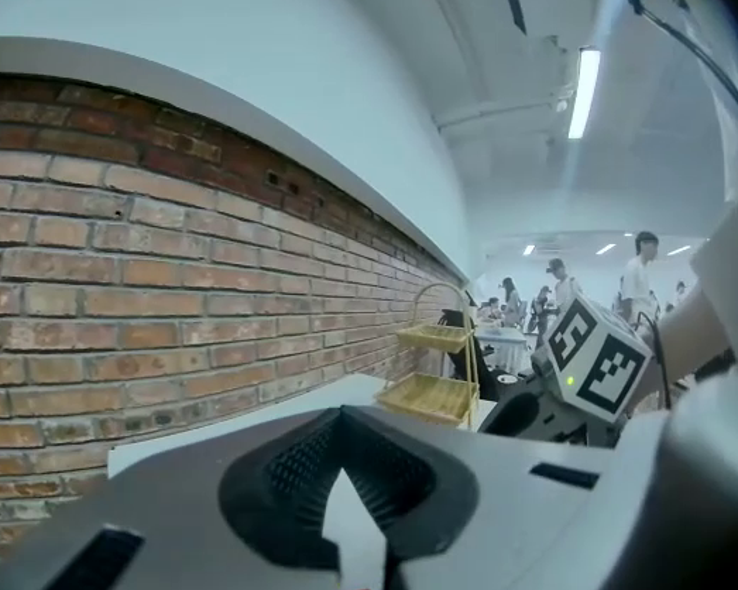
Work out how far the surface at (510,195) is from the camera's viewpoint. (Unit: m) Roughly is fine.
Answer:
The camera is 2.91 meters from the surface at (510,195).
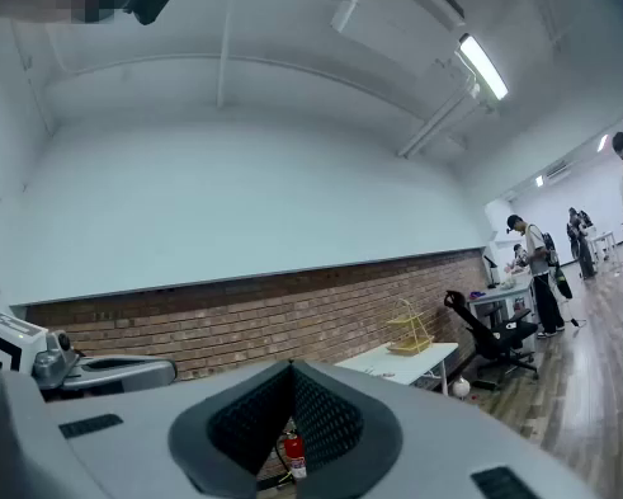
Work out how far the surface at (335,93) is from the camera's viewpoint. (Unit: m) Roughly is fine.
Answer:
The camera is 1.79 meters from the surface at (335,93).
